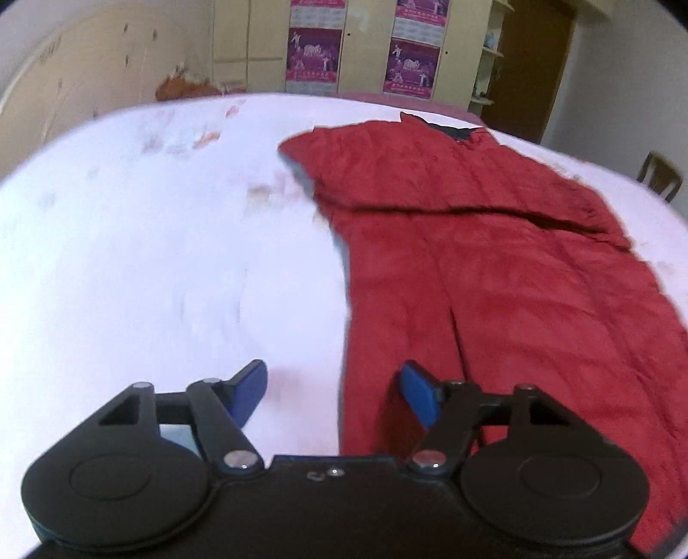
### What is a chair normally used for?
A chair is normally used for sitting on.

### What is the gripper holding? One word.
Nothing

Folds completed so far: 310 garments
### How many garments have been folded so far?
So far, 310 garments have been folded.

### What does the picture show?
A black gripper with blue fingertips faces a red garment laid on a white surface, with cabinets and posters in the background.

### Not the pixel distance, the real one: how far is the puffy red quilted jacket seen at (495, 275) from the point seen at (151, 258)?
26.3 cm

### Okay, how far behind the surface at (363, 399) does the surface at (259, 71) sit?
185.9 cm

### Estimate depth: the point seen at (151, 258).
22.1 cm

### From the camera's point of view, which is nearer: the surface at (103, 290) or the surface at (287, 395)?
The surface at (287, 395)

